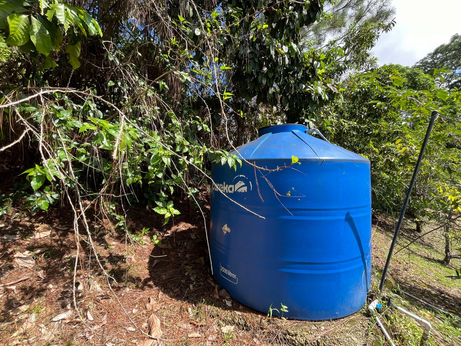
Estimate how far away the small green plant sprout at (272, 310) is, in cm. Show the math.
Edges: (270, 305), (281, 312)
Real span ≈ 11.8 cm
Span in pixels = sqrt((281 - 270)^2 + (312 - 305)^2) = 13 px
Focal length ≈ 210 px
Distance = focal length * real span / span in pixels = 210 * 11.8 / 13 = 190.6 cm
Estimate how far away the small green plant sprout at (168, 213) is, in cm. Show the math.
Edges: (155, 201), (168, 221)
Real span ≈ 23.5 cm
Span in pixels = sqrt((168 - 155)^2 + (221 - 201)^2) = 24 px
Distance = focal length * real span / span in pixels = 210 * 23.5 / 24 = 205.6 cm
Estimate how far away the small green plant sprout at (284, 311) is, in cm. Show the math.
Edges: (281, 303), (283, 318)
Real span ≈ 12.9 cm
Span in pixels = sqrt((283 - 281)^2 + (318 - 303)^2) = 15 px
Distance = focal length * real span / span in pixels = 210 * 12.9 / 15 = 180.6 cm
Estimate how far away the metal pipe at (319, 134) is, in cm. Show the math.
Edges: (304, 131), (329, 141)
Real span ≈ 29.7 cm
Span in pixels = sqrt((329 - 304)^2 + (141 - 131)^2) = 27 px
Distance = focal length * real span / span in pixels = 210 * 29.7 / 27 = 231.0 cm
